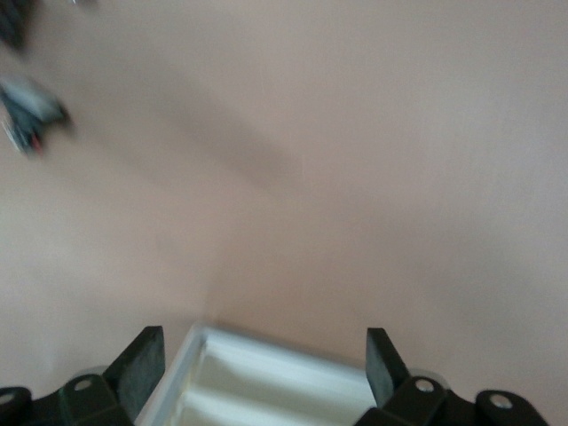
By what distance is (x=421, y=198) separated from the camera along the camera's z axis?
0.319m

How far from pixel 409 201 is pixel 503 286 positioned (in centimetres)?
13.2

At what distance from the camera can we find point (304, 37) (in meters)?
0.283

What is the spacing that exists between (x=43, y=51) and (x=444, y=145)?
37.3 cm

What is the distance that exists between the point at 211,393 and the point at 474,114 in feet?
1.120

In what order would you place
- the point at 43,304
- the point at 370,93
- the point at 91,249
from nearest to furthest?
1. the point at 370,93
2. the point at 91,249
3. the point at 43,304

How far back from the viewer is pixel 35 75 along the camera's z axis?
324mm

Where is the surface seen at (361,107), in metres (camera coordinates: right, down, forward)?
(0.065, -0.094, 0.297)

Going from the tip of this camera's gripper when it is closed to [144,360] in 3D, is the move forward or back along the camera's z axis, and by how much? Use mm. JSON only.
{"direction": "back", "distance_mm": 35}

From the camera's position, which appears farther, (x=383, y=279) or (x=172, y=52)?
(x=383, y=279)

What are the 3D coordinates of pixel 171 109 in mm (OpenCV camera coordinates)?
(-107, -100, 319)

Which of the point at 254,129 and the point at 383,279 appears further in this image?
the point at 383,279

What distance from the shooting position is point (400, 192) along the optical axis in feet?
1.048

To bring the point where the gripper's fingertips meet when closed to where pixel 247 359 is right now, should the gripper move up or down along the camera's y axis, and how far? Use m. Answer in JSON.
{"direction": "down", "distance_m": 0.097}

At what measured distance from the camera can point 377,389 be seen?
0.131 metres

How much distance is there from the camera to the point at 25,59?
32.0cm

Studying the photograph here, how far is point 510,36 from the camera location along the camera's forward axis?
26.3cm

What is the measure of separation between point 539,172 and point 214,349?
0.361 metres

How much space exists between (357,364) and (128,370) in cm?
33.3

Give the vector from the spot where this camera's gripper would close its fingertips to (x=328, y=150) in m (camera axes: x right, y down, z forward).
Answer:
(0.049, -0.123, 0.150)

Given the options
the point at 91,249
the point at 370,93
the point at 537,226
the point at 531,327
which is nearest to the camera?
the point at 370,93

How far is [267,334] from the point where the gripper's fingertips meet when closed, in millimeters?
247

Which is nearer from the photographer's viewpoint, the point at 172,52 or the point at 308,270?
the point at 172,52

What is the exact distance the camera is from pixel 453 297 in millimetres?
351

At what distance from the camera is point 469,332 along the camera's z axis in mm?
364

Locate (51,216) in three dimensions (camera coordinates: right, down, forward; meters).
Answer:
(-0.262, -0.001, 0.381)

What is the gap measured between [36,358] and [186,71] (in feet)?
1.460
